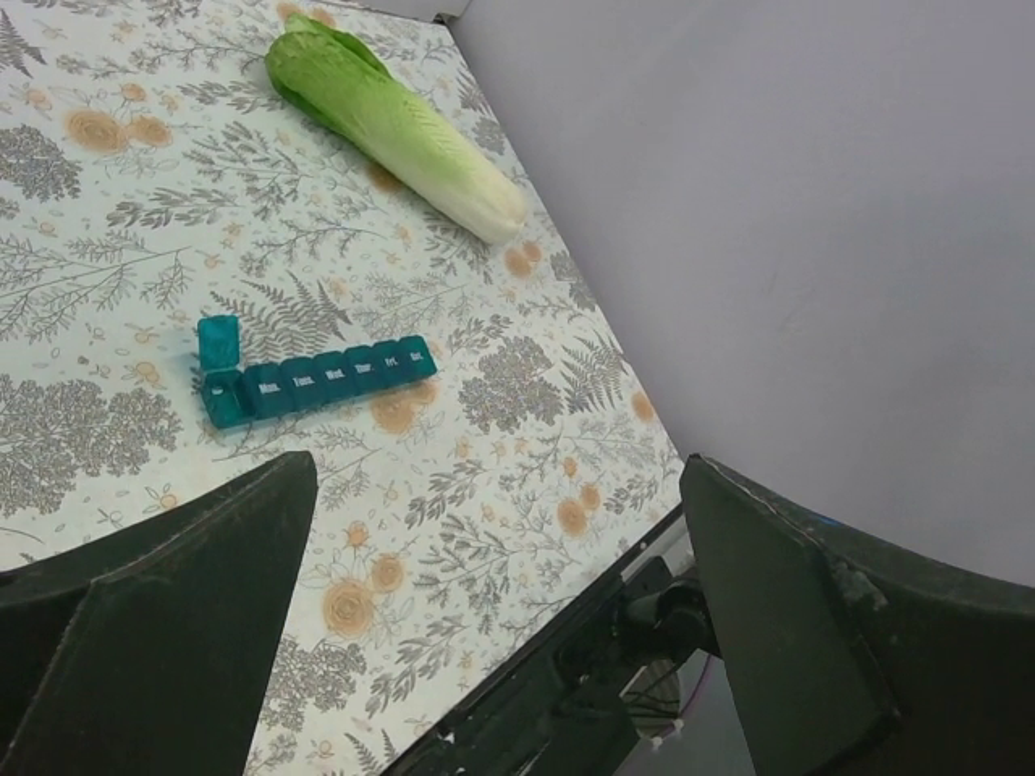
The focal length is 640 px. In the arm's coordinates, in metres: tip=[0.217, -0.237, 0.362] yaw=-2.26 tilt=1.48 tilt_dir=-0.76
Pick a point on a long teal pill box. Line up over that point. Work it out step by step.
Long teal pill box: at (264, 392)
Spot straight below the gripper: (135, 665)
Error right in the image ≈ 0.024 m
Error up in the image ≈ 0.186 m
Image right, in the arm's axes = (cos(yaw), sin(yaw)) = (cos(-2.26), sin(-2.26)) = (-0.636, -0.772)
Image up, in the arm's axes = (-sin(yaw), cos(yaw)) = (0.772, -0.636)
Move = error right × image right + error up × image up = 0.024 × (-0.636, -0.772) + 0.186 × (0.772, -0.636) = (0.128, -0.137) m
Target = tip + move = (0.217, -0.237) + (0.128, -0.137) = (0.345, -0.374) m
Length of the move = √(0.128² + (-0.137)²) = 0.187 m
Already lined up (within 0.02 m)? 0.187 ≥ 0.02, so no
